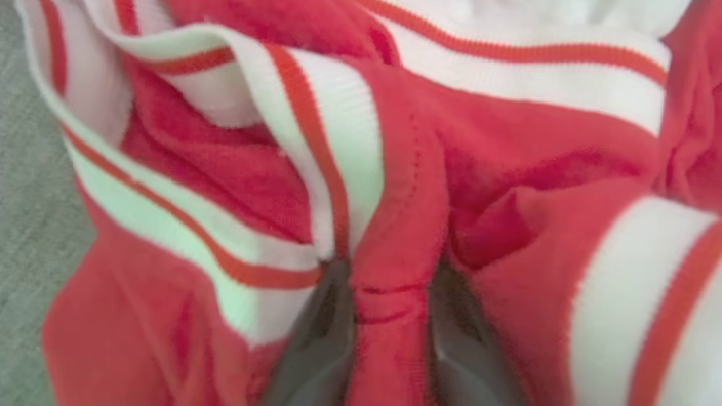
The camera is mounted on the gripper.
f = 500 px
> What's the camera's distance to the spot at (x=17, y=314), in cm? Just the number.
11.2
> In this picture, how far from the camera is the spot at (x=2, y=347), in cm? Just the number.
11.2
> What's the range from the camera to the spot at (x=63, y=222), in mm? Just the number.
113
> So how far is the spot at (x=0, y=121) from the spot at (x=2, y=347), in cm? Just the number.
5.0
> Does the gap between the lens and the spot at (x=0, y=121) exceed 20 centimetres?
No
